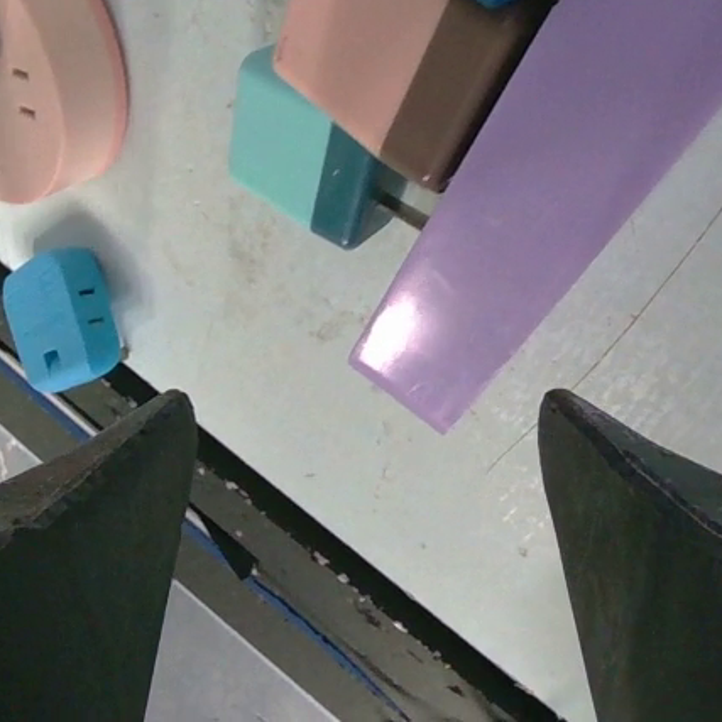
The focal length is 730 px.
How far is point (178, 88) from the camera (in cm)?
23.7
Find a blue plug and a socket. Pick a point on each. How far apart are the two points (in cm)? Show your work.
Blue plug: at (54, 289), depth ≈ 30.2 cm
Socket: at (26, 129), depth ≈ 24.1 cm
Difference in the image plane ≈ 5.4 cm
Depth difference = 30.2 − 24.1 = 6.1 cm
Straight-line distance = √(difference in the image plane² + depth difference²) = √(5.4² + 6.1²) = 8.1 cm
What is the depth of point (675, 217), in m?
0.173
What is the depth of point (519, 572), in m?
0.268
